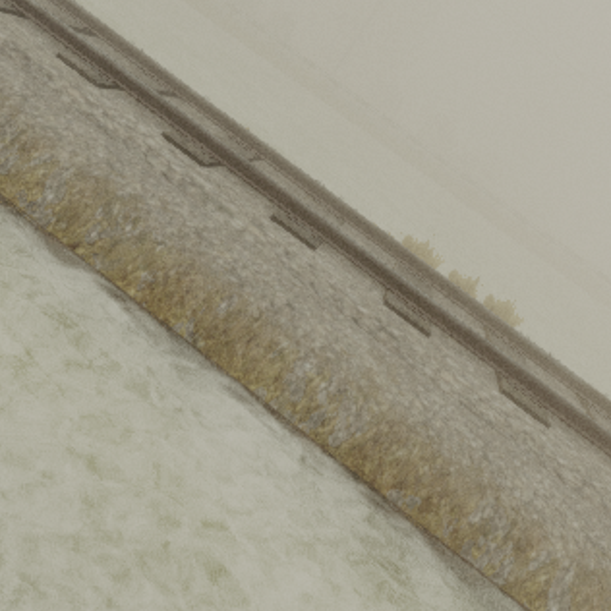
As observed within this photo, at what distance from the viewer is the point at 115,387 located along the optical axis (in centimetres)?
452

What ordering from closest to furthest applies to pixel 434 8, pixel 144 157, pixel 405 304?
pixel 144 157 < pixel 405 304 < pixel 434 8

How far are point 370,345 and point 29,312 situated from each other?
2.84 m

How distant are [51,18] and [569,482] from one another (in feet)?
23.1

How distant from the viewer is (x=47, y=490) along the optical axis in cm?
364

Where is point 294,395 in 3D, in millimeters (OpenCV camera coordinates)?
(-100, 688, 4848)

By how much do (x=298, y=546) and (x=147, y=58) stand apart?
6.44 meters

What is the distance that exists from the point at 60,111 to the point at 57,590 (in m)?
4.10

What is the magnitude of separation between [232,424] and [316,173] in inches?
558

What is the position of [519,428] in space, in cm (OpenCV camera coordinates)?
(193, 111, 590)

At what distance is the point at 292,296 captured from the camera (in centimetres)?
535

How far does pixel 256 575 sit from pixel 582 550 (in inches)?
103

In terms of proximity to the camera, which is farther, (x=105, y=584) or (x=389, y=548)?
(x=389, y=548)

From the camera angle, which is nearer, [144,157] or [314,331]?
[314,331]

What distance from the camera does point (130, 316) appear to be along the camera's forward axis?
4.74m

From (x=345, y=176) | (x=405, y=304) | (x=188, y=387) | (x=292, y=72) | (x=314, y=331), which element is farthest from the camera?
(x=292, y=72)

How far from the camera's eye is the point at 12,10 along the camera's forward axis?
6436 millimetres

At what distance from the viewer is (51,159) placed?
4.93 meters

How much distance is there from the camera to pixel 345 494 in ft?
15.6

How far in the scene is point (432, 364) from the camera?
5.87 meters

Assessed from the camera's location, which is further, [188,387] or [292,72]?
[292,72]

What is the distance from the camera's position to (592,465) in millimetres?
6163

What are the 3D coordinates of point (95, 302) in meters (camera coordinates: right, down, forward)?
(-1.64, -0.03, 4.69)
